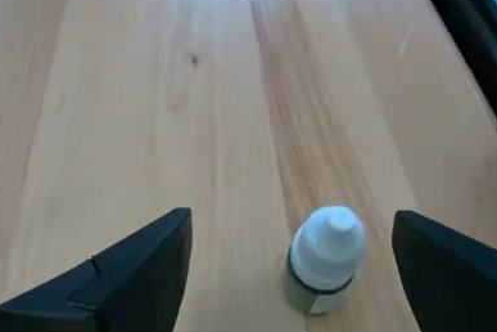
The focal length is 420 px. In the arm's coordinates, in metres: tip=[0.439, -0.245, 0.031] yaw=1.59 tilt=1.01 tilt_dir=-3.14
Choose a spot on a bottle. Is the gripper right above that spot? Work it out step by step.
Bottle: at (326, 260)
Going straight down, the gripper lands at: (286, 250)
Gap right in the image ~ 0.007 m
Gap up in the image ~ -0.012 m
Image right, in the arm's axes = (cos(yaw), sin(yaw)) = (cos(1.59), sin(1.59)) = (-0.019, 1.000)
Image up, in the arm's axes = (-sin(yaw), cos(yaw)) = (-1.000, -0.019)
Move = gap right * image right + gap up * image up = 0.007 * (-0.019, 1.000) + (-0.012) * (-1.000, -0.019) = (0.012, 0.007) m
Goal = tip + move = (0.439, -0.245) + (0.012, 0.007) = (0.451, -0.238) m
Length of the move = sqrt(0.012**2 + 0.007**2) = 0.014 m
Lined up (within 0.02 m)? 0.014 < 0.02, so yes
